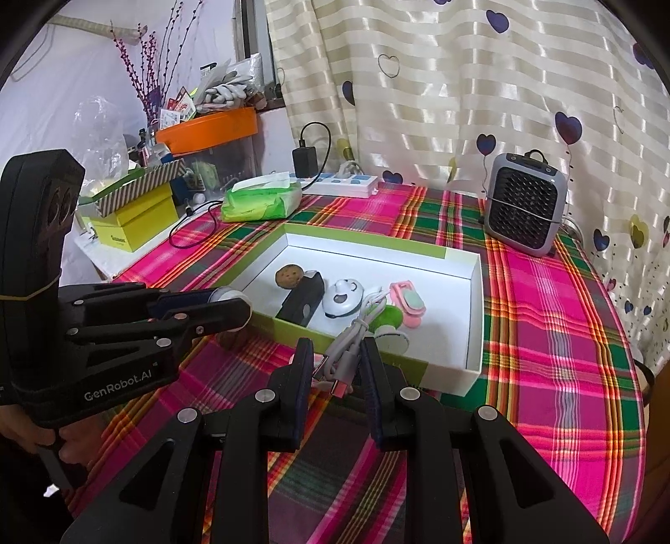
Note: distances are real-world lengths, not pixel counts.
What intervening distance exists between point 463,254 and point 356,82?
15.88 inches

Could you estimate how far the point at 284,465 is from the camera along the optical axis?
0.445 ft

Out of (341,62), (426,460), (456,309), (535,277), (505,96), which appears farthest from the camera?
(341,62)

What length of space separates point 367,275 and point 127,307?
23.2cm

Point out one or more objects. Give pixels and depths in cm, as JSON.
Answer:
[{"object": "pinkish plug", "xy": [344, 357], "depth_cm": 12.5}]

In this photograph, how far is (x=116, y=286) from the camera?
133 mm

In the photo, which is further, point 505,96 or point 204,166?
point 204,166

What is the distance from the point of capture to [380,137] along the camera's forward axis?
1.541ft

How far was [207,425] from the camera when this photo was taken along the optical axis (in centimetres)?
6.5

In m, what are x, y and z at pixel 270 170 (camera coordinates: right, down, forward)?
(-0.180, -0.315, 0.676)

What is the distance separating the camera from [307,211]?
1.419ft

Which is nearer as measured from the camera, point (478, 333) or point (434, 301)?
point (478, 333)

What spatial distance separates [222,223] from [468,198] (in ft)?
1.602

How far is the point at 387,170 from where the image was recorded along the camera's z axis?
52.5cm

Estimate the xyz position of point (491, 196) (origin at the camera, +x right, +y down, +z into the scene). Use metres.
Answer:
(0.226, -0.122, 0.305)

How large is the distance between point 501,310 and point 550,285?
0.360 ft

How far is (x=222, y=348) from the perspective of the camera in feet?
0.711

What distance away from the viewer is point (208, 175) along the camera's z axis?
0.534 meters
